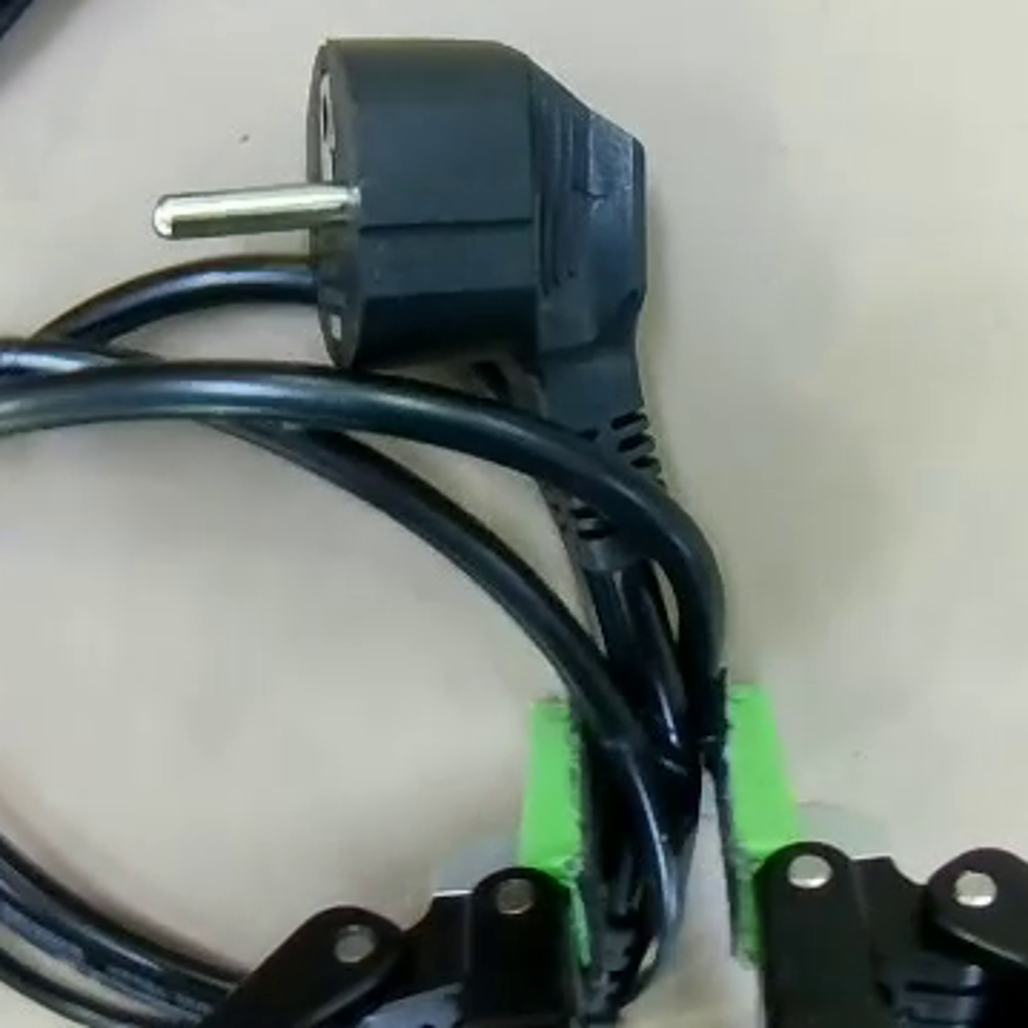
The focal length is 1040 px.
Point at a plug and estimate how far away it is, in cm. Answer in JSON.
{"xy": [473, 204], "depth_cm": 10.4}
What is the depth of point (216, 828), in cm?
17.4
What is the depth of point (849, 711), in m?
0.156
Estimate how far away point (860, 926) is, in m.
0.095
